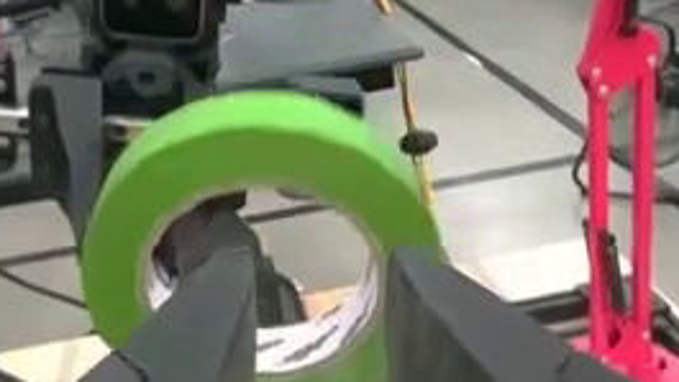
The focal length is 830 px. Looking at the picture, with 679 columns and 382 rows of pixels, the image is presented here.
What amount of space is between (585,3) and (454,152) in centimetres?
214.8

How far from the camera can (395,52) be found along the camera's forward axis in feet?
3.870

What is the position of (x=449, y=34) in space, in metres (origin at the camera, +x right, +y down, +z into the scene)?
(0.632, -0.924, 4.931)

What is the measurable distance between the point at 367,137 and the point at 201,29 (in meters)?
0.112

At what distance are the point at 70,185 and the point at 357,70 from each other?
904mm

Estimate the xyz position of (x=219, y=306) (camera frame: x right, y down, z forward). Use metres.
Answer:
(-0.012, 0.012, 0.084)

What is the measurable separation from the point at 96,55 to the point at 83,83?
0.022 metres

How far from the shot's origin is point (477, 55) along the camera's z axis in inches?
176.49

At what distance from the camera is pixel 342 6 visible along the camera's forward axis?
1466 millimetres

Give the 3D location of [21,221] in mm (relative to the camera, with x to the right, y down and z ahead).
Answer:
(-1289, 126, 3245)

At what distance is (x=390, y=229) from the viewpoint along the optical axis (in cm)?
26.5

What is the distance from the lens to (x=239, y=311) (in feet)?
0.272

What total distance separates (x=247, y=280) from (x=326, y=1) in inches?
58.22

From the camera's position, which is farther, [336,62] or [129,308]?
[336,62]

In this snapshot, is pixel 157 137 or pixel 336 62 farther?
pixel 336 62

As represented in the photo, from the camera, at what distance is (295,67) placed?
3.838ft

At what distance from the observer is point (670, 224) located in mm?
2693

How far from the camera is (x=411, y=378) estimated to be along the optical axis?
0.317 ft

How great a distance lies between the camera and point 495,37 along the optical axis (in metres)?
4.735
